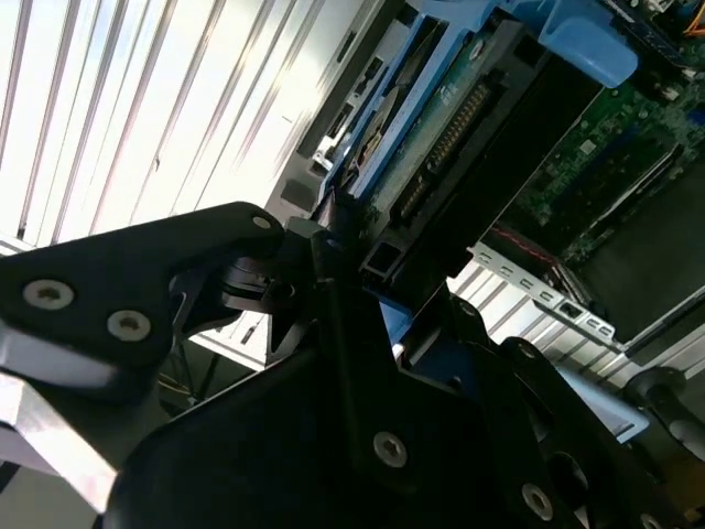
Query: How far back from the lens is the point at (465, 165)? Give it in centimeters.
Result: 11.4 cm
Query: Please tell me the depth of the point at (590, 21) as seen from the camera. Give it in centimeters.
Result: 9.1 cm
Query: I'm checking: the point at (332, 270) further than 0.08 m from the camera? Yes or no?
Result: yes
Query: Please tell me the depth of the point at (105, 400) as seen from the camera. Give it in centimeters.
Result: 6.6 cm
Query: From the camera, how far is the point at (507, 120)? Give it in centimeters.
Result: 10.7 cm
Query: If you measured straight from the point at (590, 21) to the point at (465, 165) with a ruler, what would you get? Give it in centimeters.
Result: 4.0 cm
